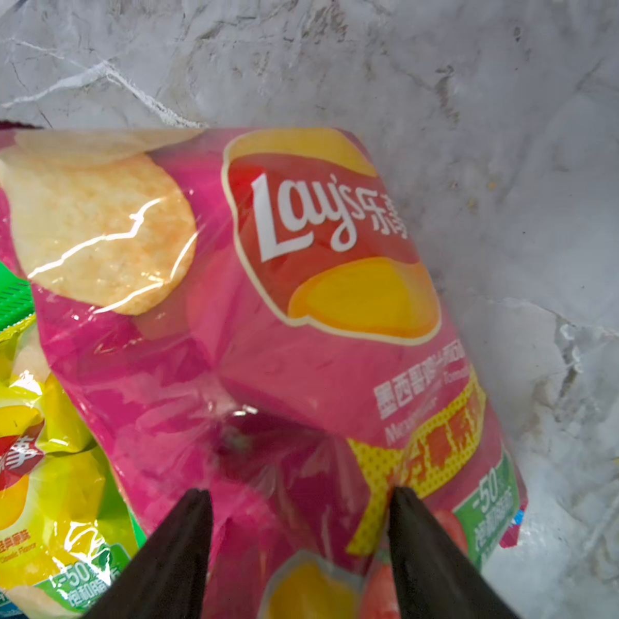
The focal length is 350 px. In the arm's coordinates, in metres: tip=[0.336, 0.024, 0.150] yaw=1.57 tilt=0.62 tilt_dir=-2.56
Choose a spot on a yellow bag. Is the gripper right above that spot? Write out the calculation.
Yellow bag: at (51, 512)
Spot straight below the gripper: (381, 402)
Error right in the image ≈ -0.175 m
Error up in the image ≈ -0.056 m
Image right, in the arm's axes = (cos(yaw), sin(yaw)) = (cos(1.57), sin(1.57)) = (0.001, 1.000)
Image up, in the arm's axes = (-sin(yaw), cos(yaw)) = (-1.000, 0.001)
Move = error right × image right + error up × image up = -0.175 × (0.001, 1.000) + (-0.056) × (-1.000, 0.001) = (0.056, -0.175) m
Target = tip + move = (0.336, 0.024) + (0.056, -0.175) = (0.392, -0.151) m
Distance to move = √(0.056² + (-0.175)²) = 0.184 m
Lined up (within 0.02 m)? 0.184 ≥ 0.02, so no
